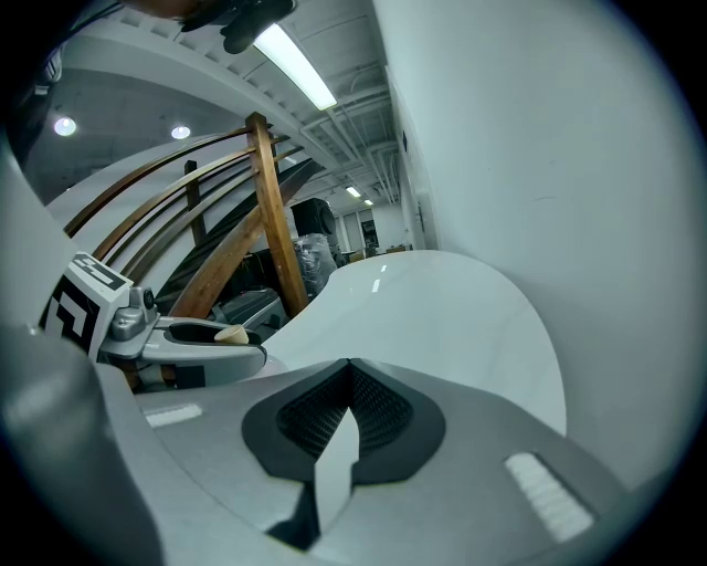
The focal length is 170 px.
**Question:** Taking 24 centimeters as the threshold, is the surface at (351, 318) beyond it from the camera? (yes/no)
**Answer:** yes

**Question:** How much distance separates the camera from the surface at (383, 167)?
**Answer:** around 267.5 centimeters

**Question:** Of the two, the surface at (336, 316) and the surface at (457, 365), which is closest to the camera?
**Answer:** the surface at (457, 365)

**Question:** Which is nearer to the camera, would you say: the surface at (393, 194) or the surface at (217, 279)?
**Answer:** the surface at (217, 279)

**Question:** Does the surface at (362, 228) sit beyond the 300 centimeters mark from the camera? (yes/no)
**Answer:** yes

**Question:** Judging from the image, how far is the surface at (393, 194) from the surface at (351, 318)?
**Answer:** around 370.0 centimeters

